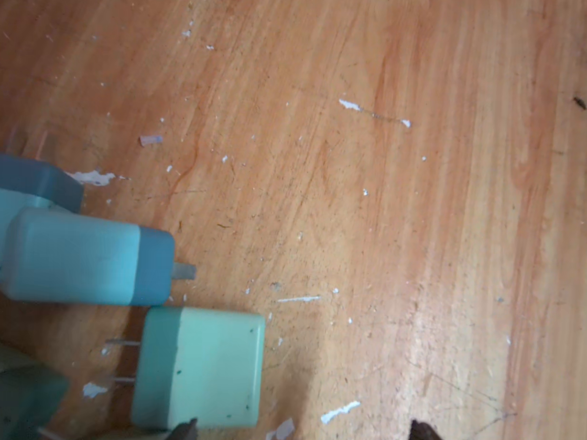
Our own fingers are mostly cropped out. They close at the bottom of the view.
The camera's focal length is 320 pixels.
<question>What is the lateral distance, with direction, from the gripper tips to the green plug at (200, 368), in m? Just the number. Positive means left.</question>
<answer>+0.036</answer>
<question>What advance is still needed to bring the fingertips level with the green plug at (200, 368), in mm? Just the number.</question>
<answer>26</answer>
